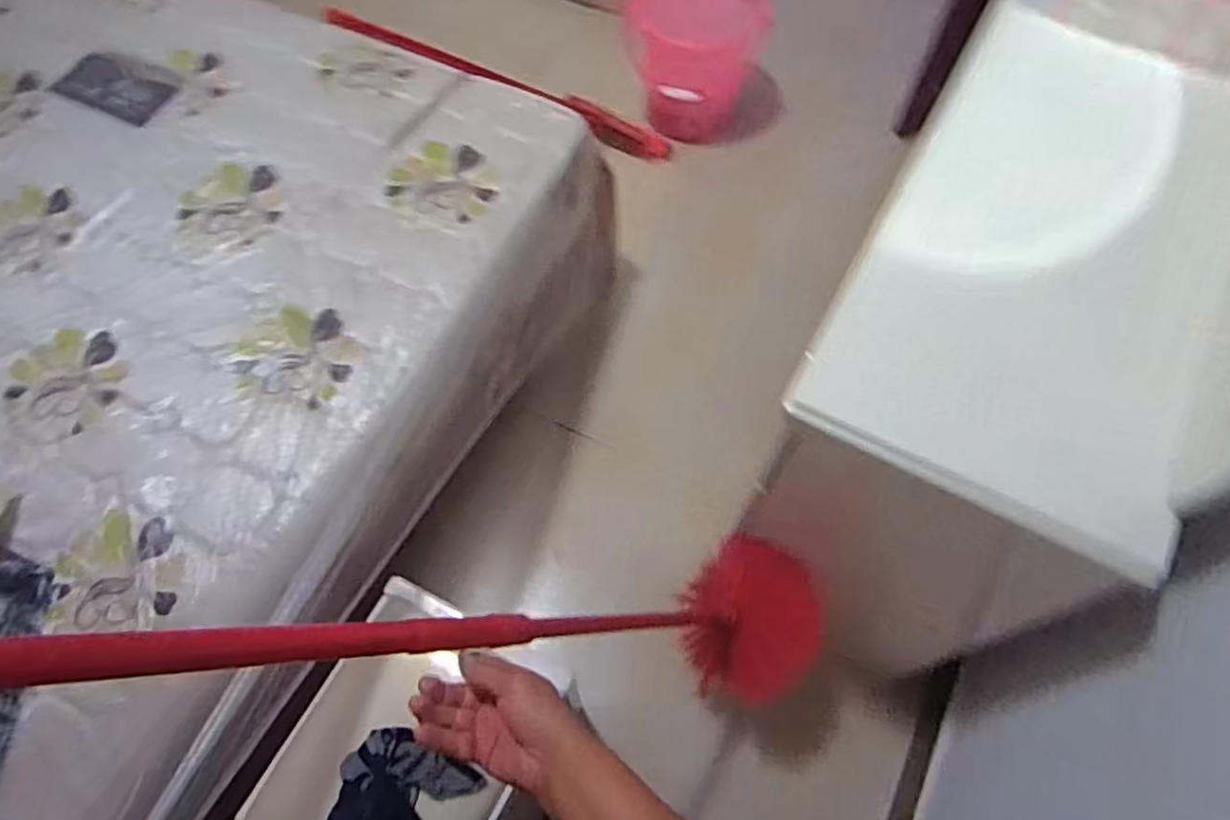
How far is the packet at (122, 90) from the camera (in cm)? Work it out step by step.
Edges: (49, 89), (180, 85)
Actual size ≈ 26.1 cm
Apparent size = sqrt((180 - 49)^2 + (89 - 85)^2) = 131 px
Focal length ≈ 720 px
Depth = focal length * actual size / apparent size = 720 * 26.1 / 131 = 143.5 cm
